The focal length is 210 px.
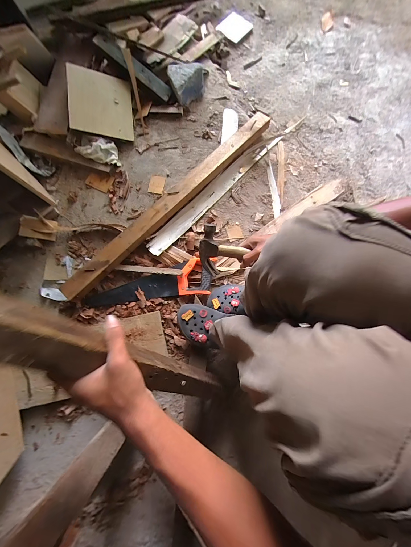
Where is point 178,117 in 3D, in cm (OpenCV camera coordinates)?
(-10.4, -60.6, 80.1)

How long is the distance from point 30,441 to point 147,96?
1.18 metres

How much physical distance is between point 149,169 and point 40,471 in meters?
1.00

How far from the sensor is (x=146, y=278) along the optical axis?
0.67 metres

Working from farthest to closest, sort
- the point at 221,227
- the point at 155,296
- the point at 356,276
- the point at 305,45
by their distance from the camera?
the point at 305,45
the point at 221,227
the point at 155,296
the point at 356,276

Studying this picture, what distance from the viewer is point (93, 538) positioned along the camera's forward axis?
553 millimetres

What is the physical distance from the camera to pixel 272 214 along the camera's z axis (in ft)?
2.43

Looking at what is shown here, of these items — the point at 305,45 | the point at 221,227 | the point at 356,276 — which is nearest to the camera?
the point at 356,276

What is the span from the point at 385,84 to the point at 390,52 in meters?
0.20

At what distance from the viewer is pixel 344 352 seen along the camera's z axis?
0.13 meters

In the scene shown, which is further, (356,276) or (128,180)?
(128,180)

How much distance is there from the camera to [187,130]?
31.25 inches

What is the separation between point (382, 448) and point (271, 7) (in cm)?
160.5

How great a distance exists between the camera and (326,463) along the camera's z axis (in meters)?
0.11

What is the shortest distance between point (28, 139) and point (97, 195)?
0.959ft

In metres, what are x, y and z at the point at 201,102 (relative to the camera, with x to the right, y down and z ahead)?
(-0.015, -0.674, 0.816)

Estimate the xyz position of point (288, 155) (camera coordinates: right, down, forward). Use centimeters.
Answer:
(31.9, -45.6, 80.0)

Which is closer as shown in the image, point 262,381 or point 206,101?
point 262,381

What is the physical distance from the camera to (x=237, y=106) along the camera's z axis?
83.4 centimetres

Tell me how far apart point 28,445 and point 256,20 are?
1.85 m

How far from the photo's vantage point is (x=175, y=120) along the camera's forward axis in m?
0.80

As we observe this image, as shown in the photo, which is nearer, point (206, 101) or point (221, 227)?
point (221, 227)

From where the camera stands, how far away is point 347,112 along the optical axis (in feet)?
2.92
